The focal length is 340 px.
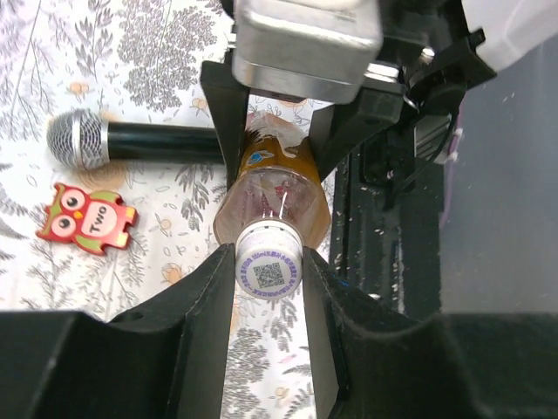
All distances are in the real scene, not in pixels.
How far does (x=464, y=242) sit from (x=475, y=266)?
0.032 m

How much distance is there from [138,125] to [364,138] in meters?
0.204

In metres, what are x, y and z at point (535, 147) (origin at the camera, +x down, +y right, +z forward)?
(-0.094, 0.384, 0.492)

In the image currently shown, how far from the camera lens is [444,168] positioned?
0.433 metres

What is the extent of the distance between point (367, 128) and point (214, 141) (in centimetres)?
17.7

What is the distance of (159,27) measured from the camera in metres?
0.370

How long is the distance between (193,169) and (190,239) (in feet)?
0.231

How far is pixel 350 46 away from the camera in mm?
95

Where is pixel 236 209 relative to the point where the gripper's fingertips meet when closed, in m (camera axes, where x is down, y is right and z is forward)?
(-0.020, -0.017, 0.027)

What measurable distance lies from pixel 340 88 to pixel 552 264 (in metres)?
0.495

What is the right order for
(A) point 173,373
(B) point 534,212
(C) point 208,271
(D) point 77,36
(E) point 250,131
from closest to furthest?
(A) point 173,373
(C) point 208,271
(E) point 250,131
(D) point 77,36
(B) point 534,212

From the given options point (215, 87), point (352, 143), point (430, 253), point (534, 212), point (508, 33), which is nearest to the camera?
point (215, 87)

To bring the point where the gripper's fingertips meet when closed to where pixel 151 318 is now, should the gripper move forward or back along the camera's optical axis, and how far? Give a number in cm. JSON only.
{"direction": "back", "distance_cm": 7.8}

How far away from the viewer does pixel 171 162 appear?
0.320 meters

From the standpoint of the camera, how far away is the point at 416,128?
40.8 centimetres

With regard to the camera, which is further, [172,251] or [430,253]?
[430,253]

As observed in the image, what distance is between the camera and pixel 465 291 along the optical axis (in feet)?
1.302

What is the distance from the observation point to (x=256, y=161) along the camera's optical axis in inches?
7.23

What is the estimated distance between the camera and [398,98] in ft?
0.517

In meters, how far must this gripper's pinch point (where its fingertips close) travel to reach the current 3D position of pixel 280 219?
0.019

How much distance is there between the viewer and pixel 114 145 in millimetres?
288

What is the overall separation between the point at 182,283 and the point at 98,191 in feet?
0.770

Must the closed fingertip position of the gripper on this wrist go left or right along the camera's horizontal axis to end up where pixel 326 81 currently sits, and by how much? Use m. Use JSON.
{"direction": "right", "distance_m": 0.018}

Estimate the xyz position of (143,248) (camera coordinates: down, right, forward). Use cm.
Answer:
(3.2, -11.7, 31.1)

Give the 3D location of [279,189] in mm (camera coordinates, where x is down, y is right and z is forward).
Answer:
(-11, 4, 171)

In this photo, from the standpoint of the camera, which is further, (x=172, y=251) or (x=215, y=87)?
(x=172, y=251)

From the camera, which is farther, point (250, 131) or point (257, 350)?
point (257, 350)
